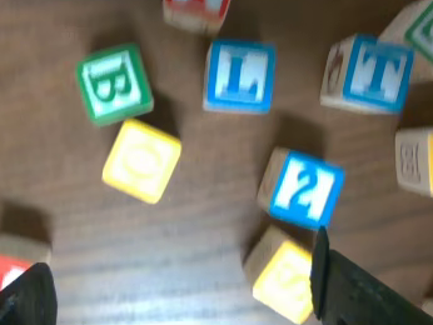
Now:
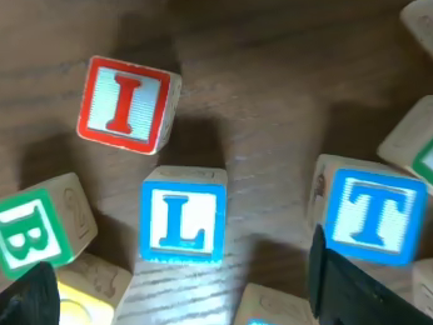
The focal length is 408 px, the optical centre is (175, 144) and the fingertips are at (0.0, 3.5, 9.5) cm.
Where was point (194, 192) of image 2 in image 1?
[251, 55]
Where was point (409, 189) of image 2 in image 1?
[402, 54]
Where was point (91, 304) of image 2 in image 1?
[162, 143]
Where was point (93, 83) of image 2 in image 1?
out of view
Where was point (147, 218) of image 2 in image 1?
[213, 74]
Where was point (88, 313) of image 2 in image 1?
[158, 155]
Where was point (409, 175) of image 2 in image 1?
[402, 46]
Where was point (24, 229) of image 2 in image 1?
[111, 78]
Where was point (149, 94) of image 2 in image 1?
out of view
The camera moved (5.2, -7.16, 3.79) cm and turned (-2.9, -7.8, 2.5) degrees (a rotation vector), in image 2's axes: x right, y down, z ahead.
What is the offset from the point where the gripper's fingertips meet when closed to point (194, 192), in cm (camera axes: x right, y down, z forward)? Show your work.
In image 1: (251, 55)
Lens distortion: small
Without the rotation = (251, 55) rotated by (2.9, 7.8, -2.5) degrees = (307, 25)
Disparity in y = 25 - 192 = -167 px
Pixels from centre = 25 - 144 = -119 px
Depth = (focal length * move down - pixels from centre * move ahead) / disparity = (408 * (-7.16) - (-119) * 3.79) / (-167) = (-2921.28 - (-451.01)) / (-167) = -2470.27 / (-167) = 14.8 cm
Right of the camera = (x - centre x) * depth / focal length = (194 - 175) * 14.8 / 408 = 0.7 cm
Down from the camera = (y - centre y) * depth / focal length = (192 - 144) * 14.8 / 408 = 1.7 cm
From the fingertips = (right, down, depth) - fingertips = (0.7, 1.7, 14.8) - (0.0, 3.5, 9.5) = (0.7, -1.8, 5.3) cm
Is that point where the fingertips would close? no
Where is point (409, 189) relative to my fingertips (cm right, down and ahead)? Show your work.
In image 1: (402, 54)
Lens distortion: small
Without the rotation = (402, 54) rotated by (2.9, 7.8, -2.5) degrees = (480, 10)
Disparity in y = 10 - 189 = -179 px
Pixels from centre = 10 - 144 = -134 px
Depth = (focal length * move down - pixels from centre * move ahead) / disparity = (408 * (-7.16) - (-134) * 3.79) / (-179) = (-2921.28 - (-507.86)) / (-179) = -2413.42 / (-179) = 13.5 cm
Right of the camera = (x - centre x) * depth / focal length = (409 - 175) * 13.5 / 408 = 7.7 cm
Down from the camera = (y - centre y) * depth / focal length = (189 - 144) * 13.5 / 408 = 1.5 cm
From the fingertips = (right, down, depth) - fingertips = (7.7, 1.5, 13.5) - (0.0, 3.5, 9.5) = (7.7, -2.0, 4.0) cm
Is that point where the fingertips would close? no
